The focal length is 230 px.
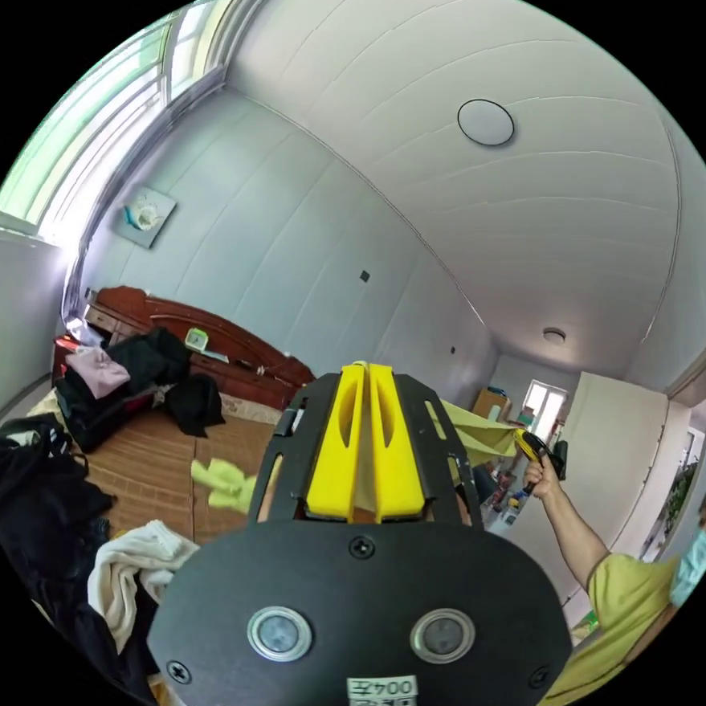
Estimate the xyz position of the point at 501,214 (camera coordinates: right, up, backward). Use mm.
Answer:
(1400, 1363, -1676)

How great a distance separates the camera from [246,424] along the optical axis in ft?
5.236

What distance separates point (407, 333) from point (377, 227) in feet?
4.410

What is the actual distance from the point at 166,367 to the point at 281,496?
1.540 m

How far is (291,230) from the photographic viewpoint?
6.236 ft

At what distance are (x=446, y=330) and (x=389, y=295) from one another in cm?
126.0

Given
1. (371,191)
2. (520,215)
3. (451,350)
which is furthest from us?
(451,350)

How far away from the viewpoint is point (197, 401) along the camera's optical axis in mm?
1249

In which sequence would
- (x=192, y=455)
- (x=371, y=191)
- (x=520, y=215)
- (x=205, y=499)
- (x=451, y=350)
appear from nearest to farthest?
1. (x=205, y=499)
2. (x=192, y=455)
3. (x=520, y=215)
4. (x=371, y=191)
5. (x=451, y=350)

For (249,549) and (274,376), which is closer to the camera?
(249,549)

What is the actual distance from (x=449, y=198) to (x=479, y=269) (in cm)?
112.2

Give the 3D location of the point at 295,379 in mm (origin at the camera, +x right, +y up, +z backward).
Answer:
(-568, -252, -2171)

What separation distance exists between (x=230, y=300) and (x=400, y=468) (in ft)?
6.867

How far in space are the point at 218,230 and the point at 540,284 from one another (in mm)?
3442

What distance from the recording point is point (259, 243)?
5.887 ft

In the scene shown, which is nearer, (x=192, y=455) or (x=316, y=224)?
(x=192, y=455)

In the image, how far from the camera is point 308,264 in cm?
205.5

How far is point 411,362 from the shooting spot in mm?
3038

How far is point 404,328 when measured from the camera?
283.5 centimetres

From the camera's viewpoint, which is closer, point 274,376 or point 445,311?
point 274,376

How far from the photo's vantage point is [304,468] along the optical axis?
0.219ft

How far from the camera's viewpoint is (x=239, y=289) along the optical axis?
1809 mm

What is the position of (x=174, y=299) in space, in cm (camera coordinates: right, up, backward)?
(-149.0, 46.9, -154.2)
